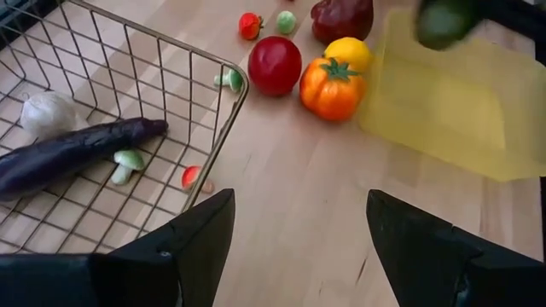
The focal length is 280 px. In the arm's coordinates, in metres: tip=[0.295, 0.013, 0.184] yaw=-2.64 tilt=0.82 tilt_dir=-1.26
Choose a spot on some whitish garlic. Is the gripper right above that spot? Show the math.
Whitish garlic: pixel (47, 112)
Spot straight below the gripper: (248, 256)
Offset right in the picture: about -0.203 m
Offset up in the picture: about 0.121 m
Picture right, in the arm's axes = (cos(yaw), sin(yaw)) = (cos(-2.64), sin(-2.64)) = (-0.877, -0.481)
Picture up, in the arm's axes = (-sin(yaw), cos(yaw)) = (0.481, -0.877)
Move = offset right * picture right + offset up * picture up = -0.203 * (-0.877, -0.481) + 0.121 * (0.481, -0.877) = (0.236, -0.008) m
Goal = tip + move = (0.295, 0.013) + (0.236, -0.008) = (0.531, 0.005) m
Distance to move = sqrt(0.236^2 + (-0.008)^2) = 0.236 m
Lined up (within 0.02 m)? 0.236 >= 0.02, so no
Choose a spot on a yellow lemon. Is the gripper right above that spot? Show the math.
Yellow lemon: pixel (349, 52)
Spot straight below the gripper: (248, 256)
Offset right in the picture: about 0.118 m
Offset up in the picture: about 0.253 m
Picture right, in the arm's axes = (cos(yaw), sin(yaw)) = (cos(-2.64), sin(-2.64)) = (-0.877, -0.481)
Picture up, in the arm's axes = (-sin(yaw), cos(yaw)) = (0.481, -0.877)
Move = offset right * picture right + offset up * picture up = 0.118 * (-0.877, -0.481) + 0.253 * (0.481, -0.877) = (0.018, -0.279) m
Goal = tip + move = (0.295, 0.013) + (0.018, -0.279) = (0.313, -0.266) m
Distance to move = sqrt(0.018^2 + (-0.279)^2) = 0.280 m
Lined up (within 0.02 m)? 0.280 >= 0.02, so no
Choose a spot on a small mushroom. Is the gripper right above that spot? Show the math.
Small mushroom: pixel (128, 162)
Spot straight below the gripper: (248, 256)
Offset right in the picture: about -0.128 m
Offset up in the picture: about 0.085 m
Picture right, in the arm's axes = (cos(yaw), sin(yaw)) = (cos(-2.64), sin(-2.64)) = (-0.877, -0.481)
Picture up, in the arm's axes = (-sin(yaw), cos(yaw)) = (0.481, -0.877)
Move = offset right * picture right + offset up * picture up = -0.128 * (-0.877, -0.481) + 0.085 * (0.481, -0.877) = (0.153, -0.013) m
Goal = tip + move = (0.295, 0.013) + (0.153, -0.013) = (0.448, 0.000) m
Distance to move = sqrt(0.153^2 + (-0.013)^2) = 0.154 m
Lined up (within 0.02 m)? 0.154 >= 0.02, so no
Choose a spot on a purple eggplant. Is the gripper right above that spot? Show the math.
Purple eggplant: pixel (77, 153)
Spot straight below the gripper: (248, 256)
Offset right in the picture: about -0.170 m
Offset up in the picture: about 0.084 m
Picture right, in the arm's axes = (cos(yaw), sin(yaw)) = (cos(-2.64), sin(-2.64)) = (-0.877, -0.481)
Picture up, in the arm's axes = (-sin(yaw), cos(yaw)) = (0.481, -0.877)
Move = offset right * picture right + offset up * picture up = -0.170 * (-0.877, -0.481) + 0.084 * (0.481, -0.877) = (0.189, 0.008) m
Goal = tip + move = (0.295, 0.013) + (0.189, 0.008) = (0.484, 0.021) m
Distance to move = sqrt(0.189^2 + 0.008^2) = 0.189 m
Lined up (within 0.02 m)? 0.189 >= 0.02, so no
